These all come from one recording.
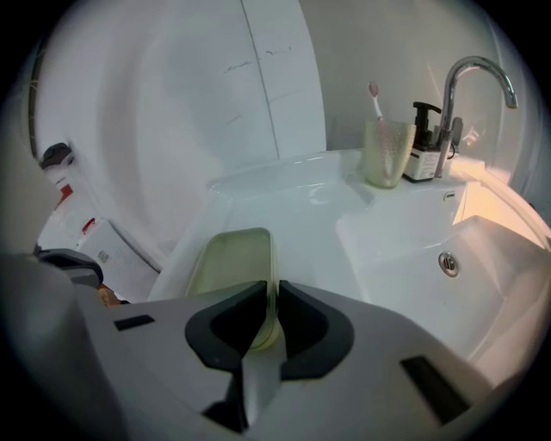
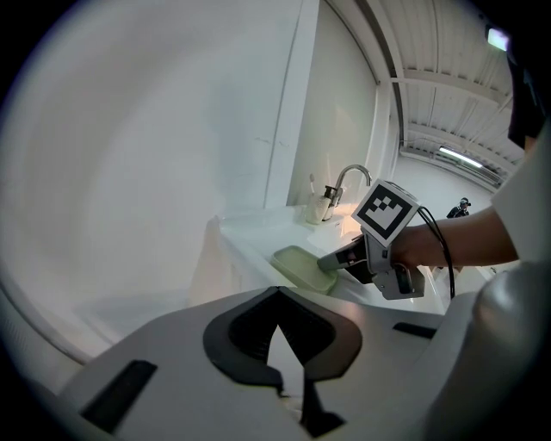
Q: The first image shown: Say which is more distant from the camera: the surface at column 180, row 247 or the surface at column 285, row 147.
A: surface at column 285, row 147
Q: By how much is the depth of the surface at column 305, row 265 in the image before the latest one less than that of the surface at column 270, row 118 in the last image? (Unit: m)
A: 0.169
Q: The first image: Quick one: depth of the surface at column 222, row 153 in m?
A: 0.246
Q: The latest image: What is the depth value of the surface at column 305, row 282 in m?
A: 0.201
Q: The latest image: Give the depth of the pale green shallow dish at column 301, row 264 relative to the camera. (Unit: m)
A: 0.242
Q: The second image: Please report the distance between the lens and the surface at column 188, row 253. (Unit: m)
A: 0.290
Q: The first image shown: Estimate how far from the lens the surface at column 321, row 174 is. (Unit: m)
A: 0.226
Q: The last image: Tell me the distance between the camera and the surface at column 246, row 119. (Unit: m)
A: 0.260
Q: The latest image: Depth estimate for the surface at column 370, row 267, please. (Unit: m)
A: 0.150
